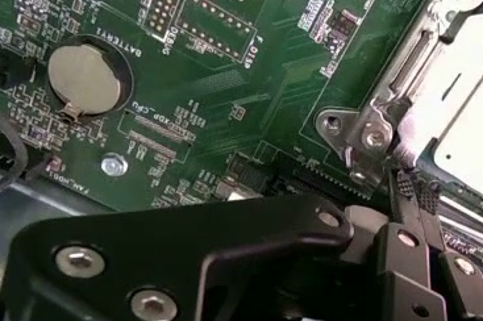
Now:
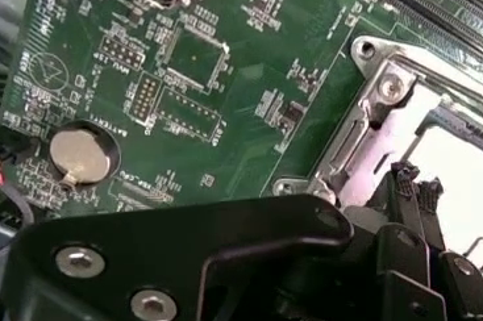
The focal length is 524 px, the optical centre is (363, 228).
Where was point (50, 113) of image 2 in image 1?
[48, 27]
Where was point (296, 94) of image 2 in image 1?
[350, 0]
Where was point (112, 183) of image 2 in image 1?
[122, 117]
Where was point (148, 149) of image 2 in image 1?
[166, 73]
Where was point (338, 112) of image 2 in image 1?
[400, 24]
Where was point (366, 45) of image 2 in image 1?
out of view
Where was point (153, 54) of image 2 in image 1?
out of view
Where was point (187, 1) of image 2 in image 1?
out of view
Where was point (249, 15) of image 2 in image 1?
out of view
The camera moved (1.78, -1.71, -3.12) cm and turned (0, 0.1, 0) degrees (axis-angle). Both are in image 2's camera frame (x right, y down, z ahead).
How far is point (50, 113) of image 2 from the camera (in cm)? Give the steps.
Same point in image 1: (48, 27)
Lens distortion: too large to triangulate
Depth by eye: about 17.4 cm
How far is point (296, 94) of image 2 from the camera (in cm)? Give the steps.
Same point in image 1: (350, 0)
Lens distortion: small
Without the rotation = (350, 0) rotated by (0, -0.1, 0) degrees = (349, 0)
Parallax in y = 0 - 94 = -94 px
Pixels from centre = 0 - 228 = -228 px
Depth = (focal length * move down - pixels from centre * move ahead) / parallax = (524 * (-1.71) - (-228) * (-3.12)) / (-94) = (-896.04 - 711.36) / (-94) = -1607.4 / (-94) = 17.1 cm
